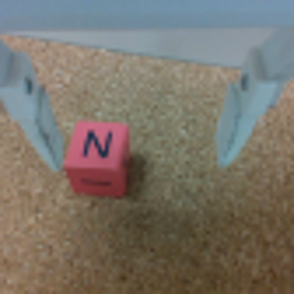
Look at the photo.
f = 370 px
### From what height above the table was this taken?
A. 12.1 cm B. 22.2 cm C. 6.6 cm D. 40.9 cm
B.

